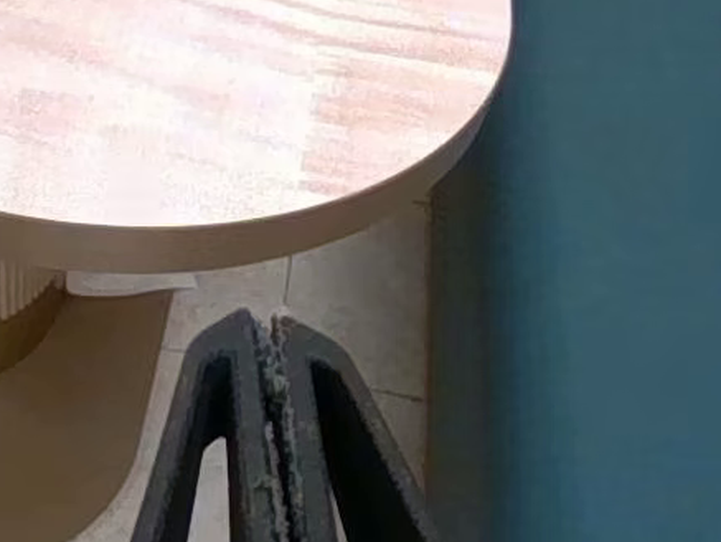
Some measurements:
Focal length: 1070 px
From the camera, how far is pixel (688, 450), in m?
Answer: 0.696 metres.
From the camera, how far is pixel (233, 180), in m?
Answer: 0.330 metres.
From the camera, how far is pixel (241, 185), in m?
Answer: 0.329 metres.
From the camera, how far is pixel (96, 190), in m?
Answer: 0.313 metres.
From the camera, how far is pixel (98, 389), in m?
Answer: 1.102 metres.
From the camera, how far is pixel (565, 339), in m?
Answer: 0.740 metres.
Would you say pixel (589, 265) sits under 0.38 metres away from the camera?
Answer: Nope.
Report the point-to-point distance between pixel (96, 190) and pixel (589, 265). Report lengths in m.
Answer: 0.534 metres.
